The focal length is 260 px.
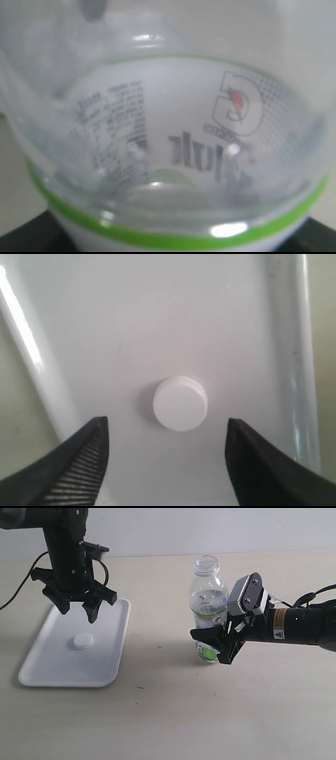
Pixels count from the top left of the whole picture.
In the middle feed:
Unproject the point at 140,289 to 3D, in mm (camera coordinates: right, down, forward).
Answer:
(-17, -51, 167)

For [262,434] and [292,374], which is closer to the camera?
[292,374]

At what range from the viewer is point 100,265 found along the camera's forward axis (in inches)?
6.49

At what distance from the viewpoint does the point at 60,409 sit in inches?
8.06

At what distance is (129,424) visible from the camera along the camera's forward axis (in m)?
0.207

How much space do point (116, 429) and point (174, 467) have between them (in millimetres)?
58

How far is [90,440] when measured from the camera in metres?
0.094

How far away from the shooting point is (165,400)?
0.182m

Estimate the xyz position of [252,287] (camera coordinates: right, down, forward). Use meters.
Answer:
(0.052, -0.049, 0.158)

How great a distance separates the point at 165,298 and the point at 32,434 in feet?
0.537

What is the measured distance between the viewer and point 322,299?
0.518ft

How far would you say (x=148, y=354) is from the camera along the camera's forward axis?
0.600ft

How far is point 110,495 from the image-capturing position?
0.236 metres

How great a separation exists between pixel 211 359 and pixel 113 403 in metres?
0.083

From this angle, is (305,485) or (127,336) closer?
(305,485)

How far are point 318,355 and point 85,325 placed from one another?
15.8 cm

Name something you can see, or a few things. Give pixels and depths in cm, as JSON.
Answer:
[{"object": "tray floor", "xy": [131, 317], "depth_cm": 17.5}, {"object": "cap", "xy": [181, 403], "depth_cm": 18.1}]

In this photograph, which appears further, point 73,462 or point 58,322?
point 58,322
